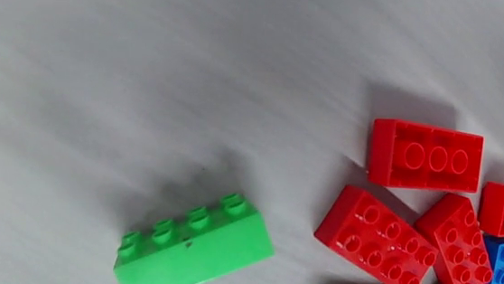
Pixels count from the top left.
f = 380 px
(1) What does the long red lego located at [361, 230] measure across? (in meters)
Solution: 0.031 m.
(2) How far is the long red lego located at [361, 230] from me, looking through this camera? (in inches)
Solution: 7.0 in.
